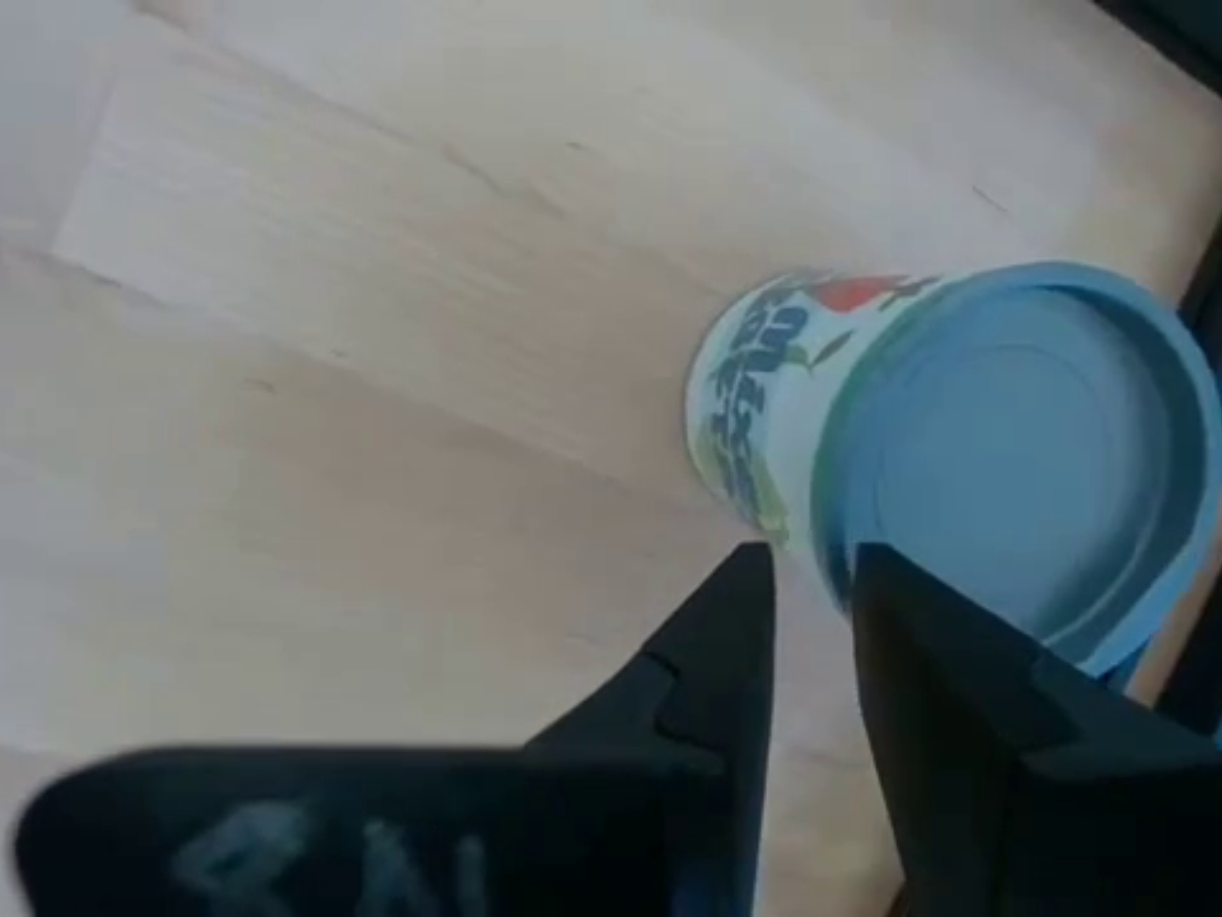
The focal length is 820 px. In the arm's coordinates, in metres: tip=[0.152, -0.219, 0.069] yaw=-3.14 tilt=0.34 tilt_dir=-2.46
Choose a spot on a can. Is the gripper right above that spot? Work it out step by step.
Can: pixel (983, 459)
Spot straight below the gripper: (682, 484)
Offset right in the picture ≈ 0.030 m
Offset up in the picture ≈ 0.016 m
Picture right, in the arm's axes = (cos(yaw), sin(yaw)) = (cos(-3.14), sin(-3.14)) = (-1.000, -0.002)
Picture up, in the arm's axes = (-sin(yaw), cos(yaw)) = (0.002, -1.000)
Move = offset right · picture right + offset up · picture up = 0.030 · (-1.000, -0.002) + 0.016 · (0.002, -1.000) = (-0.030, -0.016) m
Goal = tip + move = (0.152, -0.219) + (-0.030, -0.016) = (0.122, -0.235) m
Distance to move = √((-0.030)² + (-0.016)²) = 0.034 m
Lined up (within 0.02 m)? 0.034 ≥ 0.02, so no
